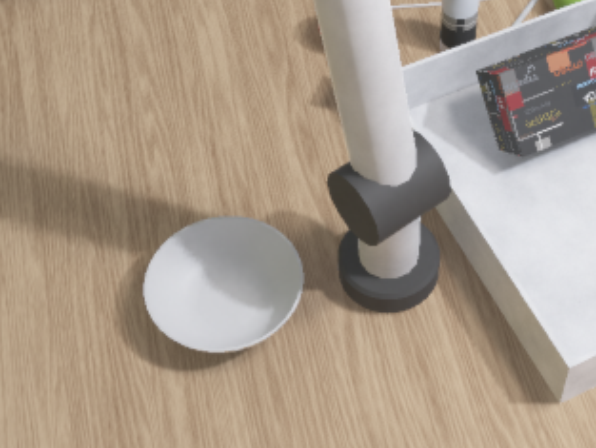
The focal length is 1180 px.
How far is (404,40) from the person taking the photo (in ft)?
4.668

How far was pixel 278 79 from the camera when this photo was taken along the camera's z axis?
139.9 cm

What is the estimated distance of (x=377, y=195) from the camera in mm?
1070

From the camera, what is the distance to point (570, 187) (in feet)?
4.206

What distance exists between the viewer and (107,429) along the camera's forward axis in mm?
1161

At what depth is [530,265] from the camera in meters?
1.229

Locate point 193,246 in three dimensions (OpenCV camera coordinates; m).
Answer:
(-0.107, 0.023, 1.245)

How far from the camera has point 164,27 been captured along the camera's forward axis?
145.6 centimetres

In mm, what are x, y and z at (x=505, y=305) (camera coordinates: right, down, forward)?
(209, 83, 1185)

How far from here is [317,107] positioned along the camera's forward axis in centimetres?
137.1

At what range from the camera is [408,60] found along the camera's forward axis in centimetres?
140.5
